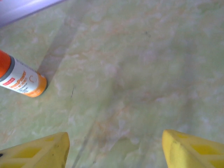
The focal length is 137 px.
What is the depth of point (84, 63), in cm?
29.1
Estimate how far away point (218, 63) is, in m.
0.222
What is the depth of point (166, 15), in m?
0.287
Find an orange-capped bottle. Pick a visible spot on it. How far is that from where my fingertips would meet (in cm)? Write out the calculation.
Where the fingertips would meet: pixel (115, 137), depth ≈ 9.3 cm
Orange-capped bottle: pixel (21, 79), depth ≈ 23.5 cm
Forward = object depth - fingertip depth = 23.5 - 9.3 = 14.2 cm
Right of the fingertips ≈ -16.1 cm
Down from the fingertips ≈ -4.6 cm
Straight-line distance = sqrt(forward^2 + right^2 + down^2) = sqrt(14.2^2 + (-16.1)^2 + (-4.6)^2) = 22.0 cm
